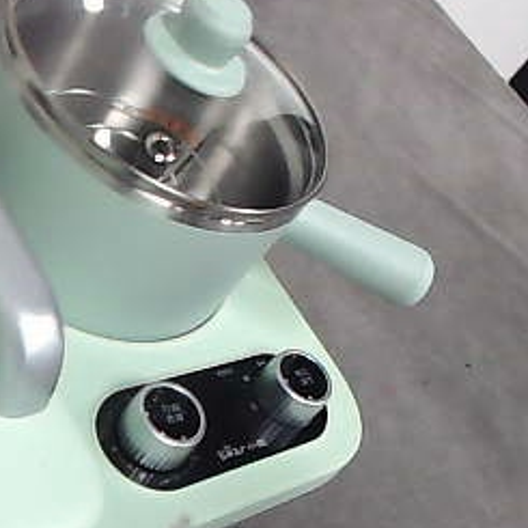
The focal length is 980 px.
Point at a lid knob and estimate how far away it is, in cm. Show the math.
Pixel: (197, 39)
Opposite edges: (183, 1), (238, 92)
Span in the image = √((238 − 183)² + (92 − 1)²) = 106 px
True span ≈ 4.3 cm
Depth = focal length × true span / span in the image = 980 × 4.3 / 106 = 39.8 cm
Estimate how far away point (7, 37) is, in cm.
38.9
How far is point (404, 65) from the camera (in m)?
0.920
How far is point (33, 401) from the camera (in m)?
0.349
